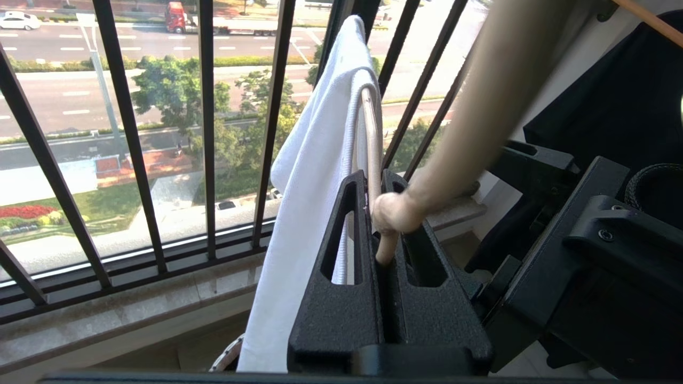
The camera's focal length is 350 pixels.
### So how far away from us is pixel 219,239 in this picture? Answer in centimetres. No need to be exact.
116

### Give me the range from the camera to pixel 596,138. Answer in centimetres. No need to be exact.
60

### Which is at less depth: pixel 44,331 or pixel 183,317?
pixel 44,331

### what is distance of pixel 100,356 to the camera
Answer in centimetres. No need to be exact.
97

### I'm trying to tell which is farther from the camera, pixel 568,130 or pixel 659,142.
pixel 568,130

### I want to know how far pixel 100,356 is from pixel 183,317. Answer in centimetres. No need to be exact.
23

